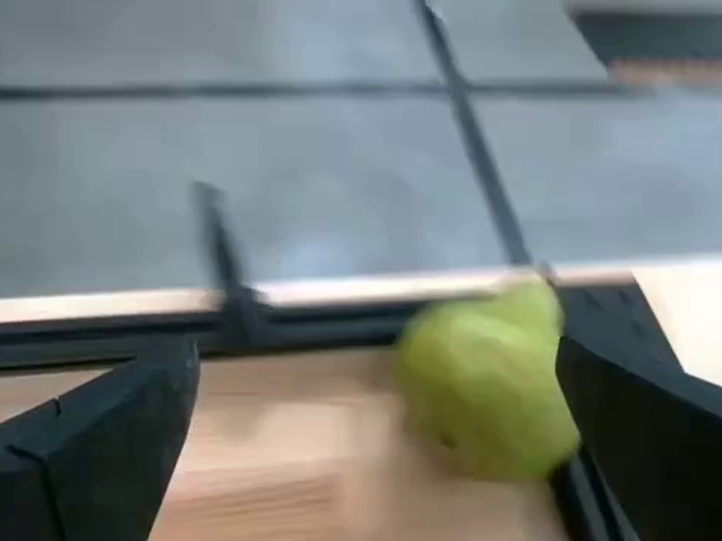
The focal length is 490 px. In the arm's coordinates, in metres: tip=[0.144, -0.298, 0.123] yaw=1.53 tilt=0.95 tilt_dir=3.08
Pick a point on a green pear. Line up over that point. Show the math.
Green pear: at (492, 380)
Spot straight below the gripper: (349, 477)
Gap right in the picture: about 0.053 m
Gap up in the picture: about 0.025 m
Picture right, in the arm's axes = (cos(yaw), sin(yaw)) = (cos(1.53), sin(1.53)) = (0.041, 0.999)
Picture up, in the arm's axes = (-sin(yaw), cos(yaw)) = (-0.999, 0.041)
Move = gap right * picture right + gap up * picture up = 0.053 * (0.041, 0.999) + 0.025 * (-0.999, 0.041) = (-0.023, 0.054) m
New position = tip + move = (0.144, -0.298) + (-0.023, 0.054) = (0.121, -0.244) m
Length of the move = sqrt((-0.023)^2 + 0.054^2) = 0.059 m
Lined up to begin with (within 0.02 m)? 0.059 >= 0.02, so no
